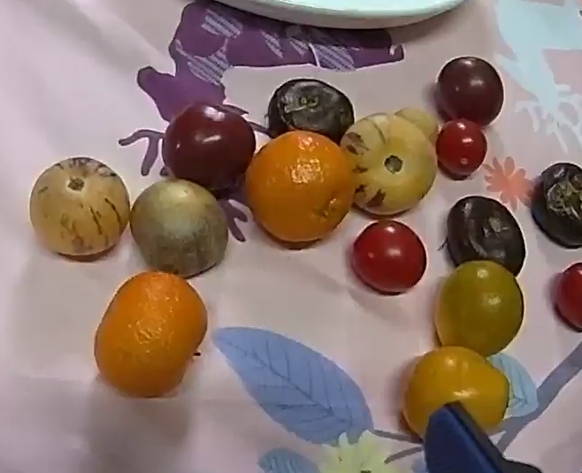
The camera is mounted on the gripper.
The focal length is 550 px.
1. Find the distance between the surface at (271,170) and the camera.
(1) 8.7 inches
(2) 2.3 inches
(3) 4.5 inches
1
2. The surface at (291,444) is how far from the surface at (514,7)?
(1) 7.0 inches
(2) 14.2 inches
2
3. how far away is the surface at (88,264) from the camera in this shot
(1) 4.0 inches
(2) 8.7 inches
2
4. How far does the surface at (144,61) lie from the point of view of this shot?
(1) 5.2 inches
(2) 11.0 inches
2
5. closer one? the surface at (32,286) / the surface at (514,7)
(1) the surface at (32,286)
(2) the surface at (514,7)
1
